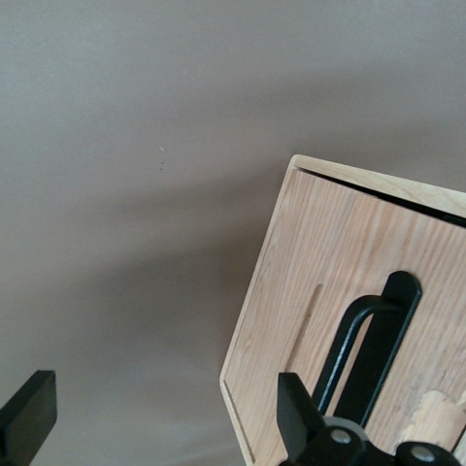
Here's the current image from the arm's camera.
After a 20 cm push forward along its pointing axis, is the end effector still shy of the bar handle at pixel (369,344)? no
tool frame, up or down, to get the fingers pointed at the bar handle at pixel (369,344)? down
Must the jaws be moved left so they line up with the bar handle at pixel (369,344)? no
